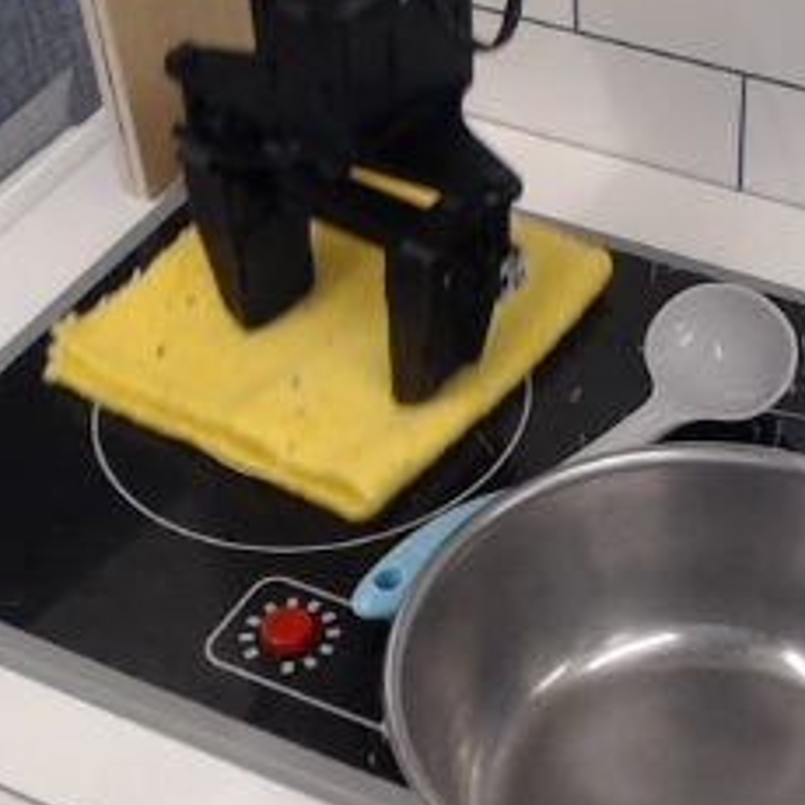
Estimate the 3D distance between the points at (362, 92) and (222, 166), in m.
0.05
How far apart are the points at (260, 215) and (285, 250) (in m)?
0.01
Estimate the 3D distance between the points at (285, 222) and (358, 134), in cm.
6.0
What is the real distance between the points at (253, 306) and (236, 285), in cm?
1.0
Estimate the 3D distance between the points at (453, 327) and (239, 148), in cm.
6.8
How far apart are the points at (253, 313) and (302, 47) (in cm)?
8.7
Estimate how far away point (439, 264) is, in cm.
47.4
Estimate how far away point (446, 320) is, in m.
0.48
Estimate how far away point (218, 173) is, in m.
0.50
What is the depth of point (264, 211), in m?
0.52
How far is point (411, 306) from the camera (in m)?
0.48
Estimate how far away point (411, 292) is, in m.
0.48
